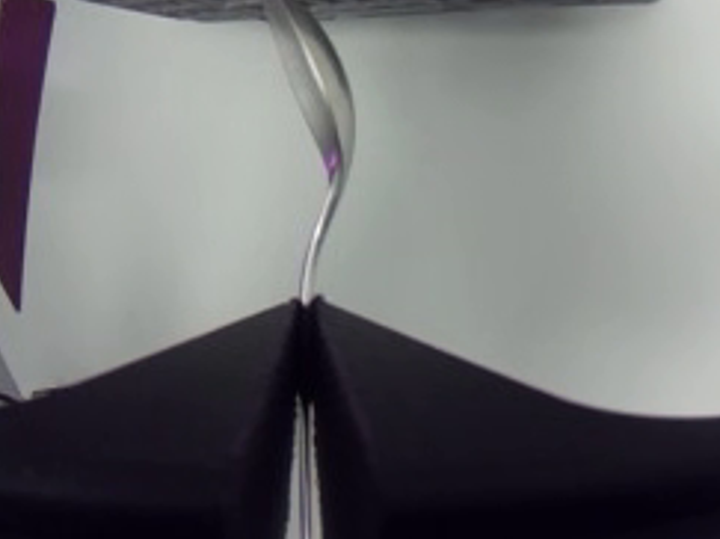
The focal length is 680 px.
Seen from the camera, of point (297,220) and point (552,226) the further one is point (297,220).
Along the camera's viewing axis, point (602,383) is 22.6 cm out.
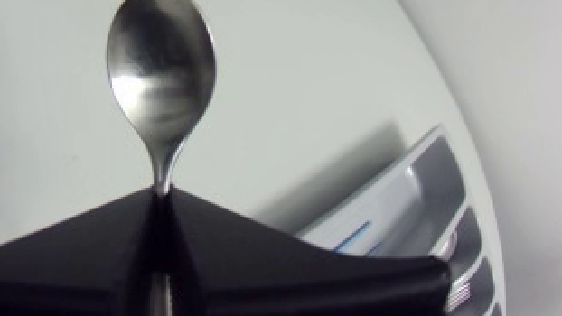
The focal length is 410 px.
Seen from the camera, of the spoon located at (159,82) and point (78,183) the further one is point (78,183).
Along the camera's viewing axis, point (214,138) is 28.1 cm out.
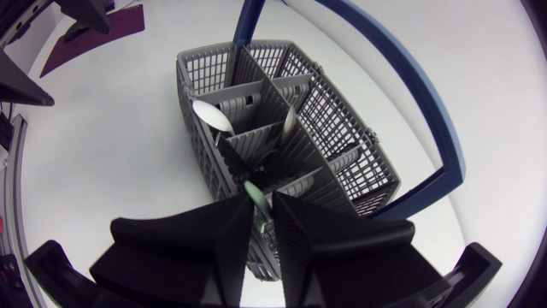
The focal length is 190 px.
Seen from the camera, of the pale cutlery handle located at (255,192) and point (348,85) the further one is point (348,85).
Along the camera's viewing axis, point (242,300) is 16.8 cm out.
